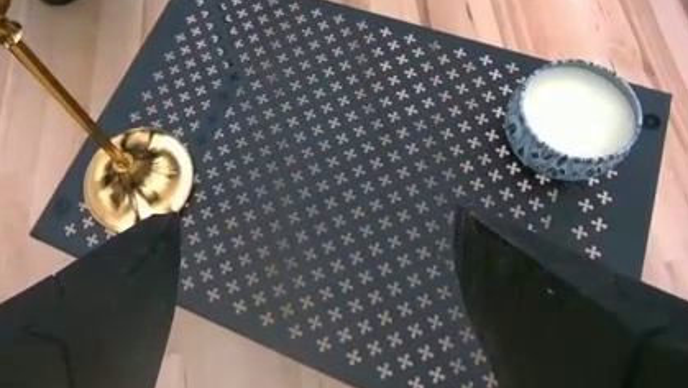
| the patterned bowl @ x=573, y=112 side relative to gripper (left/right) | Right |
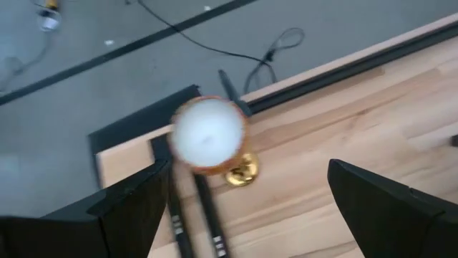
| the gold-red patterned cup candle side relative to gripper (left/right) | Left |
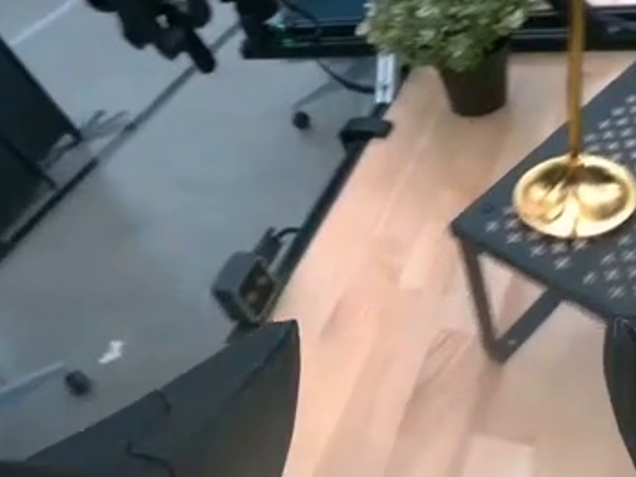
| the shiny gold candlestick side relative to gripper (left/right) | Right |
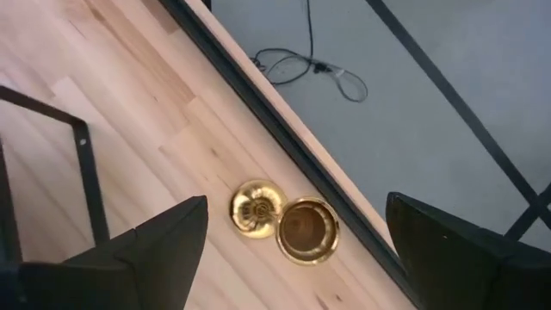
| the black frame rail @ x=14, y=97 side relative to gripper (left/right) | Left |
